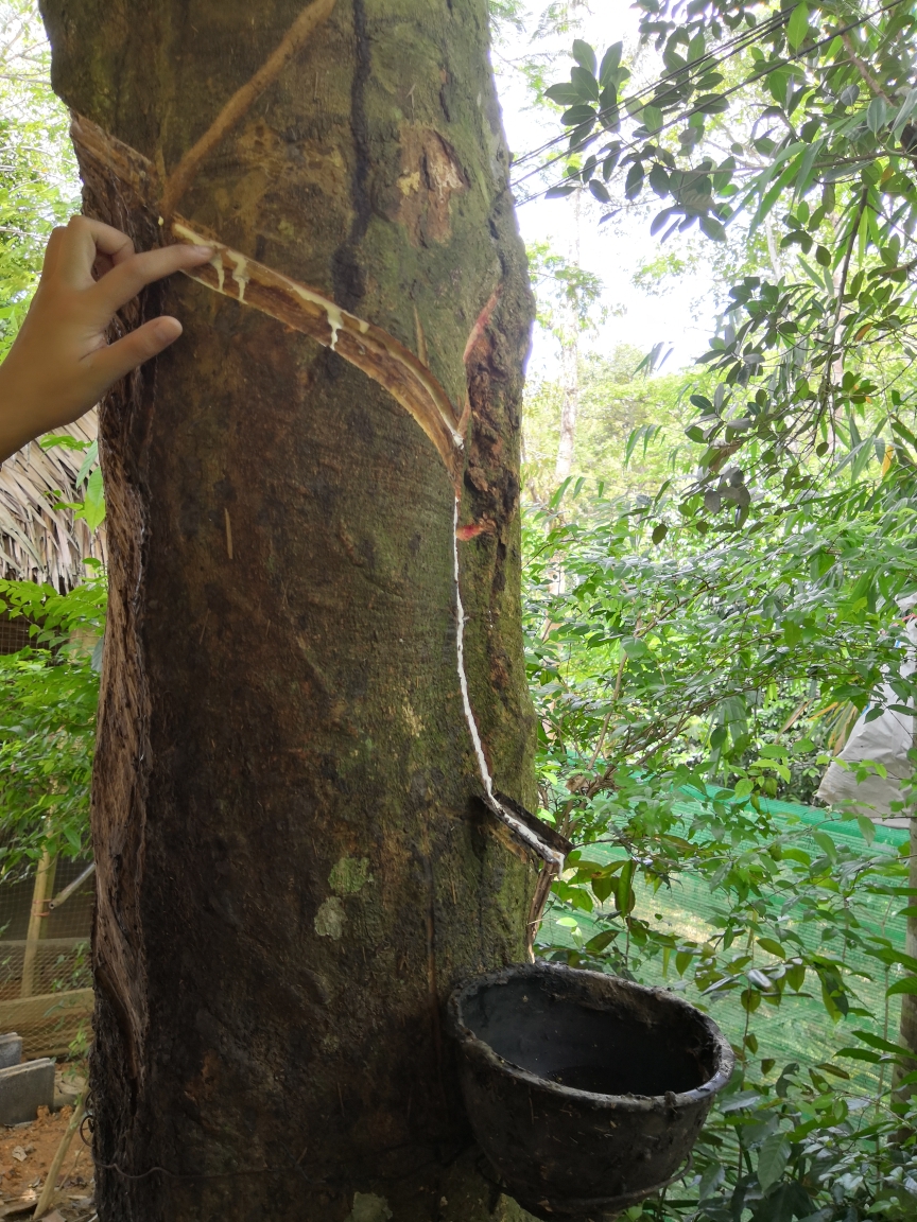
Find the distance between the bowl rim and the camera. ~68.4 cm
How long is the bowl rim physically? ~18.0 cm
